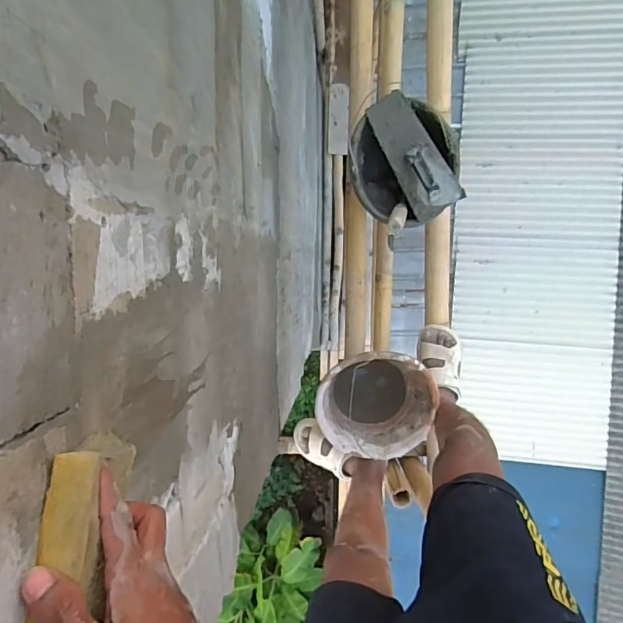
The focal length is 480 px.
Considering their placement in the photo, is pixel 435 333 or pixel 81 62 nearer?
pixel 81 62

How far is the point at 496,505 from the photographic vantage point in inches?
24.77

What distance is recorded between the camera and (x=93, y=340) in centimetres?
35.9

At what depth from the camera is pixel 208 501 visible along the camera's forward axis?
659 mm

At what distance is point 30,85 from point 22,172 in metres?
0.052

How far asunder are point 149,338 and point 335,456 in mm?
893

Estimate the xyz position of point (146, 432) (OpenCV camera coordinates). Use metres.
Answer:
(-0.157, 0.115, 0.453)

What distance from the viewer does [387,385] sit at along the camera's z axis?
4.056 feet

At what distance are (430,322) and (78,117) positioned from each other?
3.500ft

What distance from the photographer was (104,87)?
371 millimetres

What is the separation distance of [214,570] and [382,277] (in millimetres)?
847

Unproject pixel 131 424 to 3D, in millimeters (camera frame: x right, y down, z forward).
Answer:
(-160, 101, 423)

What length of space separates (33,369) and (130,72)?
273 mm

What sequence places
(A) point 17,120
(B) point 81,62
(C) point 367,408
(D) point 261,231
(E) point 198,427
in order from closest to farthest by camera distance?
1. (A) point 17,120
2. (B) point 81,62
3. (E) point 198,427
4. (D) point 261,231
5. (C) point 367,408

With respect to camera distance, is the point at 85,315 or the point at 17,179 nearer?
the point at 17,179

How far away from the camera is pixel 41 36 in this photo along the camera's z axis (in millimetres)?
289

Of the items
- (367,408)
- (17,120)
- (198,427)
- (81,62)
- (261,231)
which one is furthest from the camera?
(367,408)

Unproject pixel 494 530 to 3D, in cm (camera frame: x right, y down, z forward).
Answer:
(22.7, 27.2, 58.9)

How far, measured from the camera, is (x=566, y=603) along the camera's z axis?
0.522 meters

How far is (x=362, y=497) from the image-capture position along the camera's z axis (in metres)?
1.085

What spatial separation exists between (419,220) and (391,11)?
595mm

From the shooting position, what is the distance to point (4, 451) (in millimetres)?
267

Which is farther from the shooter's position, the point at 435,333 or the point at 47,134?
the point at 435,333
